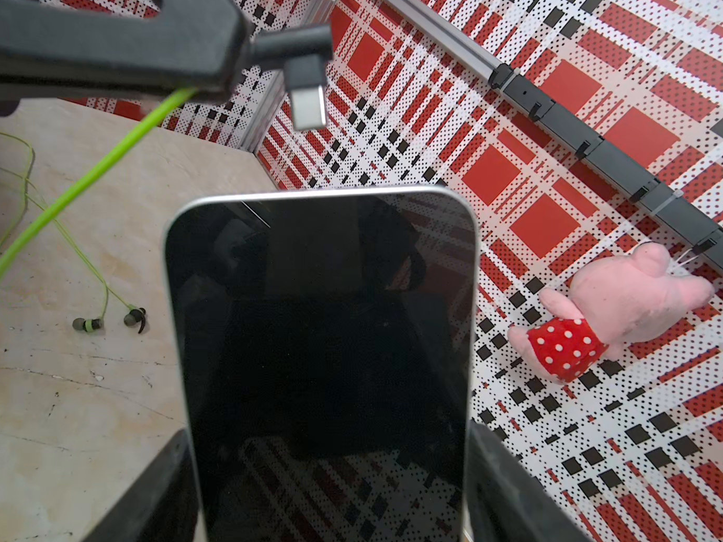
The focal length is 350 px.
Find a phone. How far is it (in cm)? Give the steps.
Pixel: (323, 285)
Opposite edges: (184, 390), (468, 380)
Apparent span = √((468 − 184)² + (390 − 380)²) = 284 px
Real span ≈ 6.8 cm
Distance from the camera = focal length × real span ÷ apparent span = 350 × 6.8 ÷ 284 = 8.4 cm
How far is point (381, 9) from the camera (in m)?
0.72
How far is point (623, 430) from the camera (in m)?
0.49
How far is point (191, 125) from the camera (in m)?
0.85
